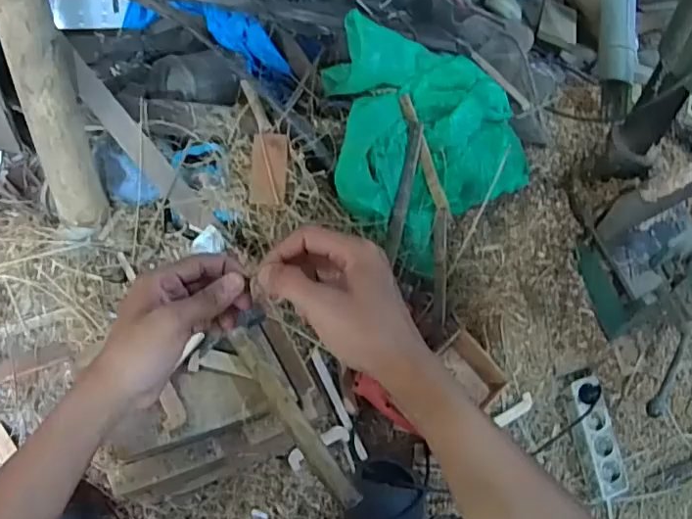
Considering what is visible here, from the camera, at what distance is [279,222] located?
91.8cm

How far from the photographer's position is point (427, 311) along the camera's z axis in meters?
0.910

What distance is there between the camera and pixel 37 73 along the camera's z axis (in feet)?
2.393

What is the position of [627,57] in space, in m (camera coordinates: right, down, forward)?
(0.599, -0.381, 1.099)

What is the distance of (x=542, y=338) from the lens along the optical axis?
94.0cm

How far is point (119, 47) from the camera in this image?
3.462ft

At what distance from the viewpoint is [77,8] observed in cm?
102.1

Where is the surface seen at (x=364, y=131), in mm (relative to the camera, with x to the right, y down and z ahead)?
(31, -195, 919)

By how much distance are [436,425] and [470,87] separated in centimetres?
75.6

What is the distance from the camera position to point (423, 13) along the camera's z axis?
1234mm

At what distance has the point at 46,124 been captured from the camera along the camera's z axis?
2.524ft

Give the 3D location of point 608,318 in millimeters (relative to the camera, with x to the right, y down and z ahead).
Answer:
(440, 108, 937)

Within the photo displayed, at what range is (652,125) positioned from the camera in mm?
872
